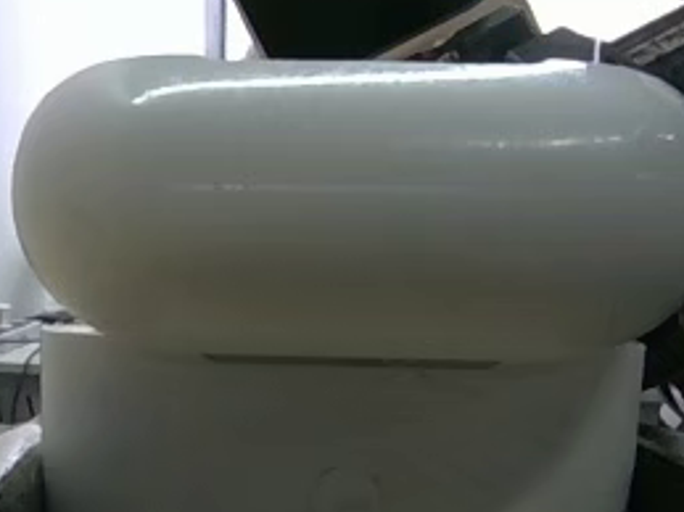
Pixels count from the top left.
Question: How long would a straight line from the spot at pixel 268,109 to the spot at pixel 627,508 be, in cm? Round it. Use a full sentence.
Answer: Measured point to point, the spot at pixel 268,109 and the spot at pixel 627,508 are 5 centimetres apart.

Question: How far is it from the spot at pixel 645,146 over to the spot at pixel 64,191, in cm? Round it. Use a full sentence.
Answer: From the spot at pixel 645,146 to the spot at pixel 64,191 it is 4 centimetres.

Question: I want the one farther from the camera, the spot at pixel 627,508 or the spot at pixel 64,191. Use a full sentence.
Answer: When the spot at pixel 627,508 and the spot at pixel 64,191 are compared by camera distance, the farther is the spot at pixel 627,508.

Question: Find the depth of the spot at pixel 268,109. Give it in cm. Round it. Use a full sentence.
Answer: The photo places the spot at pixel 268,109 at a depth of 7 centimetres.

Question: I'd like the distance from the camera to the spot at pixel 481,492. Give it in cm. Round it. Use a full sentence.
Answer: The camera depth at the spot at pixel 481,492 is 9 centimetres.

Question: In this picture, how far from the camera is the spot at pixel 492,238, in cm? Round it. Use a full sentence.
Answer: The spot at pixel 492,238 lies at roughly 7 centimetres from the camera.

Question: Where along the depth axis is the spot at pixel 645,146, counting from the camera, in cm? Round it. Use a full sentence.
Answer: Judging by eye, the spot at pixel 645,146 is 8 centimetres from the camera.

